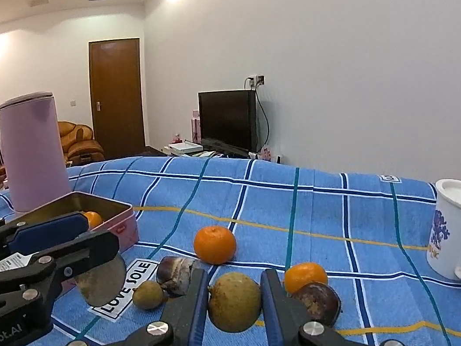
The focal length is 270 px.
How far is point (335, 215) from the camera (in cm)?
35.5
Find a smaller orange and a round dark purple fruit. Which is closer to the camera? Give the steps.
Smaller orange: pixel (215, 242), depth ≈ 28.3 cm
Round dark purple fruit: pixel (322, 304), depth ≈ 18.9 cm
Depths: 18.9 < 28.3
Closer: round dark purple fruit
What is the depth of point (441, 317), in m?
0.173
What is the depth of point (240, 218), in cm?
36.8
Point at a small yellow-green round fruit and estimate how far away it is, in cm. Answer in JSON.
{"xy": [234, 294], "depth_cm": 10.8}
